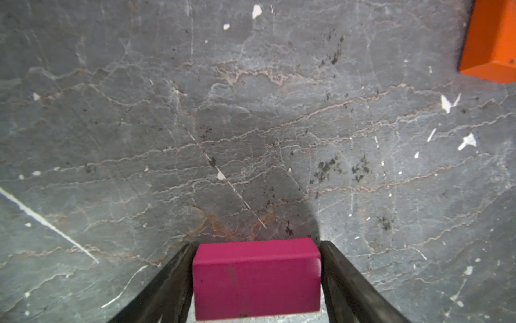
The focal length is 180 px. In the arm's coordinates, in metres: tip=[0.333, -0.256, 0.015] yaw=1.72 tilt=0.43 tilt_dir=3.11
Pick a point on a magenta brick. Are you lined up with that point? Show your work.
Magenta brick: at (257, 279)
Spot straight below the gripper: (257, 256)
Gap right in the image ~ 0.000 m
Gap up in the image ~ -0.003 m
Image right, in the arm's axes = (cos(yaw), sin(yaw)) = (cos(1.72), sin(1.72)) = (-0.149, 0.989)
Image up, in the arm's axes = (-sin(yaw), cos(yaw)) = (-0.989, -0.149)
Move = gap right * image right + gap up * image up = 0.000 * (-0.149, 0.989) + (-0.003) * (-0.989, -0.149) = (0.003, 0.000) m
Goal = tip + move = (0.333, -0.256) + (0.003, 0.000) = (0.336, -0.256) m
Length of the move = sqrt(0.003**2 + 0.000**2) = 0.003 m
Lined up (within 0.02 m)? 0.003 < 0.02, so yes
